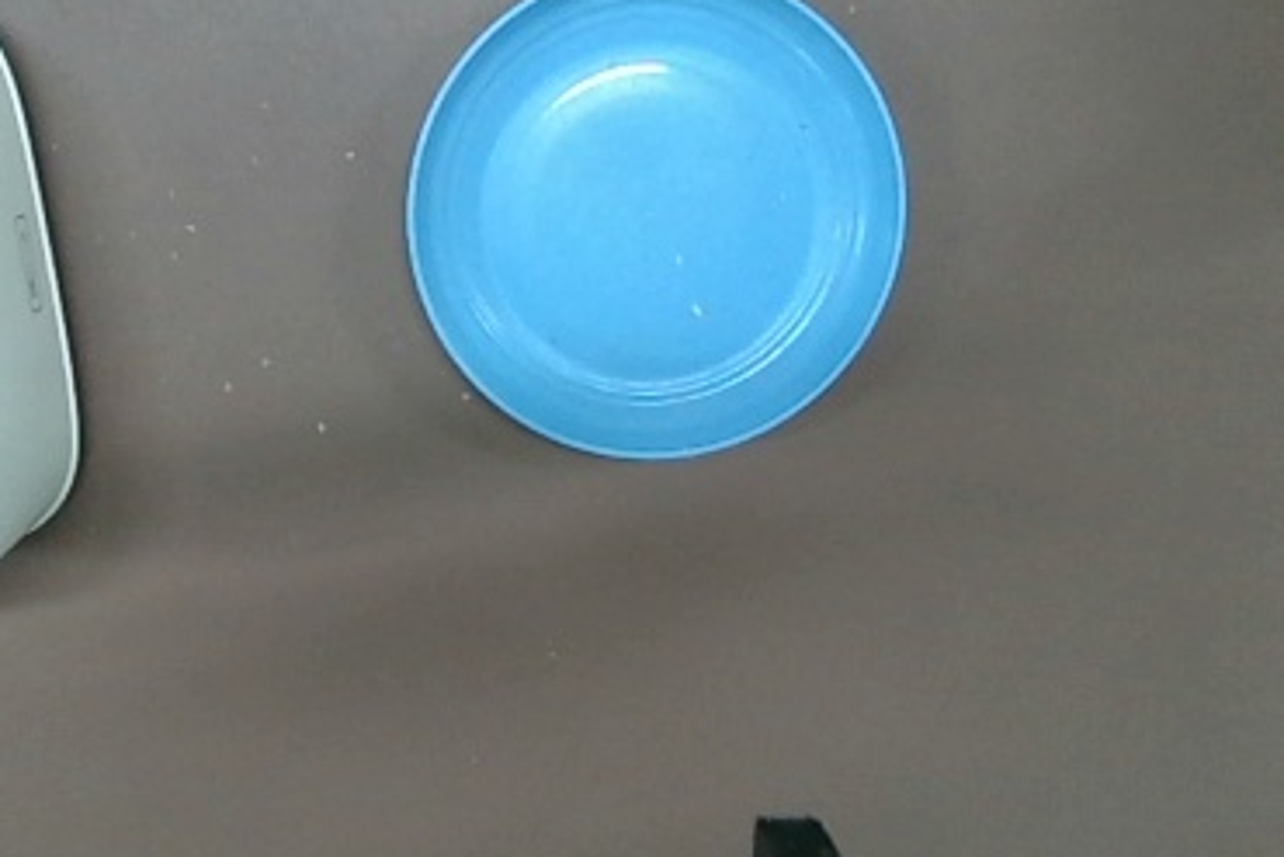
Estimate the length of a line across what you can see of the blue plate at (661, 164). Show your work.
True span: about 20.0 cm
Edges: (407, 209), (904, 209)
Span in the image = 904 - 407 = 497 px
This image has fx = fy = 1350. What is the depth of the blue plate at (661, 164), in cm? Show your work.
Distance = focal length * true span / span in the image = 1350 * 20.0 / 497 = 54.3 cm
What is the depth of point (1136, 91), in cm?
55.2
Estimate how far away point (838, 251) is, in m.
0.550
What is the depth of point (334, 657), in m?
0.591
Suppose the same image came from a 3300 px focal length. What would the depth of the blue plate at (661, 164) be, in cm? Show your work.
Distance = focal length * true span / span in the image = 3300 * 20.0 / 497 = 132.8 cm
